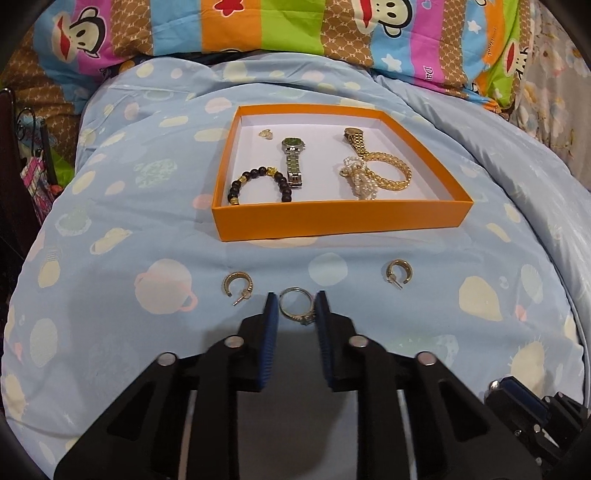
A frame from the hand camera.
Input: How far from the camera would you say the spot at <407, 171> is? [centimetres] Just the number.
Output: 21.4
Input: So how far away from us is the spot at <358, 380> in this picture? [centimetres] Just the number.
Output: 6.5
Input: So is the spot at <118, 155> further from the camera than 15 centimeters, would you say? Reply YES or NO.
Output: YES
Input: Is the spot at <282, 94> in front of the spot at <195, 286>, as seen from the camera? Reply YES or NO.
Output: NO
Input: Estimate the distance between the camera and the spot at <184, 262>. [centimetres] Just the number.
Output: 13.9
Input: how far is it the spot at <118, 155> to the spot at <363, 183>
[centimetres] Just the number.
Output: 32.8
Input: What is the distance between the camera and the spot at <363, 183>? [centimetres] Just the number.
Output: 18.0
